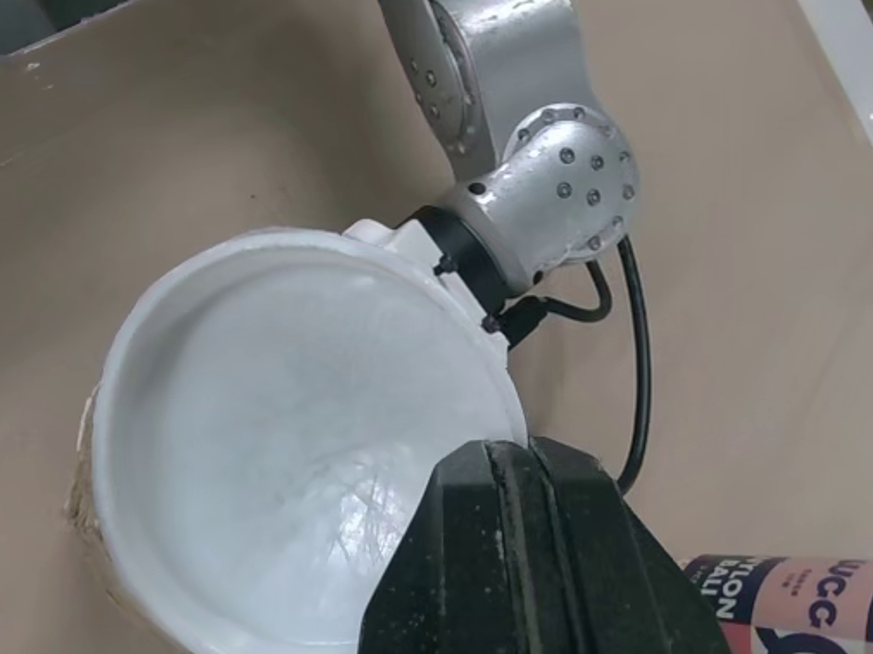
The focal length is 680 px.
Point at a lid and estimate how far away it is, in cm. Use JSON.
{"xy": [290, 382], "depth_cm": 10.5}
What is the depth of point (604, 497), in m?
0.073
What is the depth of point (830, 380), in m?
0.463
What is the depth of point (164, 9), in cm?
25.3
